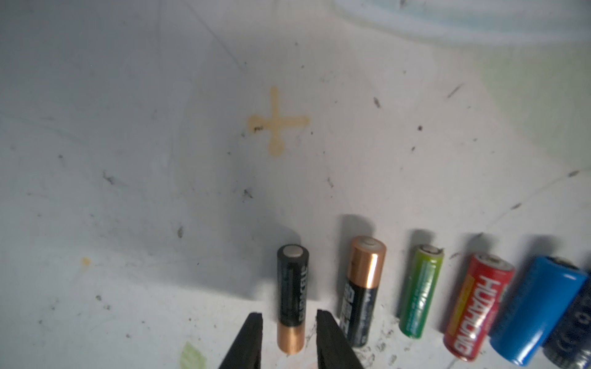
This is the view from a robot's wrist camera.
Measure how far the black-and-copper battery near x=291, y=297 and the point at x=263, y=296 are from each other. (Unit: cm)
2.2 cm
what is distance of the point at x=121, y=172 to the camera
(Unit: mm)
89 mm
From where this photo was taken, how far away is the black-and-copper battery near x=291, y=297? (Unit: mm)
90 mm
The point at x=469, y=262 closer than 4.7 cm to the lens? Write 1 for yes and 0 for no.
0
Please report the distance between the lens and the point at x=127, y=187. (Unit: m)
0.091 m
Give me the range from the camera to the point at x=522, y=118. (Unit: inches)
3.1 in
